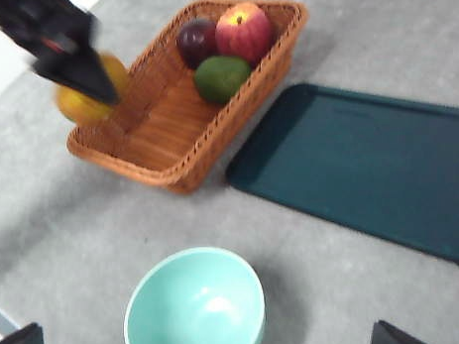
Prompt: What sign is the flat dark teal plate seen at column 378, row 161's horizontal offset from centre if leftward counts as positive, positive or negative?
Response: negative

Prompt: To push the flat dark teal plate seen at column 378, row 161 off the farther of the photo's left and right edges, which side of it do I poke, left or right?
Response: right

